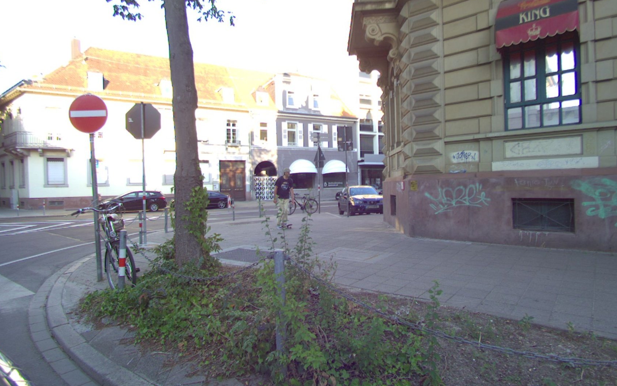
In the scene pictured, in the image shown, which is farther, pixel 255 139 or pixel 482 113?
pixel 255 139

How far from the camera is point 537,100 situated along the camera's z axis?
652cm

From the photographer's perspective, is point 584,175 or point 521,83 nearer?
point 584,175

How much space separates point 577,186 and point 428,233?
8.46 ft

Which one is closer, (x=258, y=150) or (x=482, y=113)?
(x=482, y=113)

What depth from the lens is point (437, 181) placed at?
7.39 metres

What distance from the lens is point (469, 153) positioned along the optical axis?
718 centimetres

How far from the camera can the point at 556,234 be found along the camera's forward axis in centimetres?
619

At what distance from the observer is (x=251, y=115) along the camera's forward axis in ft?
109

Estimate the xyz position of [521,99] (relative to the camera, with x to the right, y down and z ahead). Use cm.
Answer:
(385, -164, 669)

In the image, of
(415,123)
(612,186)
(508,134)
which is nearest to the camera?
(612,186)

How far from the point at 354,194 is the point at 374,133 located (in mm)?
24401

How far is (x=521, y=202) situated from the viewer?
6.65 metres

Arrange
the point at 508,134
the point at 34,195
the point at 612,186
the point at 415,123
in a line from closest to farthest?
the point at 612,186
the point at 508,134
the point at 415,123
the point at 34,195

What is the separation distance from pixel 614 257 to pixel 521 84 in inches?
123

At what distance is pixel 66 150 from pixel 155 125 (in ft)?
70.4

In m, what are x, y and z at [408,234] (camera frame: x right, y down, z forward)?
(2.13, 0.85, 7.85)

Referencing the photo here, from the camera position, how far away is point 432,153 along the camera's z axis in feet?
24.5

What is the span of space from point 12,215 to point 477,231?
27905 mm

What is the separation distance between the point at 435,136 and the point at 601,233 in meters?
3.07

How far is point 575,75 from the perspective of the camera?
20.5 feet

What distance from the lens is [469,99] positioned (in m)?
7.10

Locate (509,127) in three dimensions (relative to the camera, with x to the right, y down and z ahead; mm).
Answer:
(3680, -1164, 6802)
